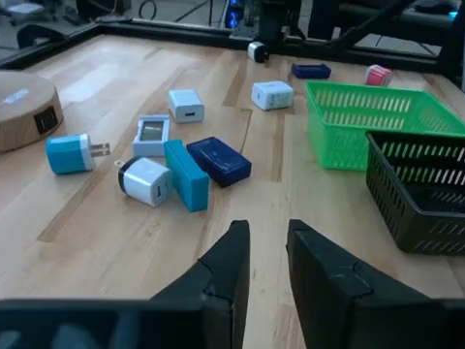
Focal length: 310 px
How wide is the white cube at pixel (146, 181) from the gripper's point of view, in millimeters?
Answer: 45 millimeters
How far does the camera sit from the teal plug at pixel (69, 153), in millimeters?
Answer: 274 millimeters
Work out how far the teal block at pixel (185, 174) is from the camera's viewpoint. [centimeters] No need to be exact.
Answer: 25 centimeters
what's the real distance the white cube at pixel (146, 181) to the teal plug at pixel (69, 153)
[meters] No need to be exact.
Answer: 0.09 meters
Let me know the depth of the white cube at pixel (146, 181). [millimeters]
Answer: 246 millimeters
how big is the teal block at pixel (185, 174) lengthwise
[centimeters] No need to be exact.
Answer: 7 centimeters
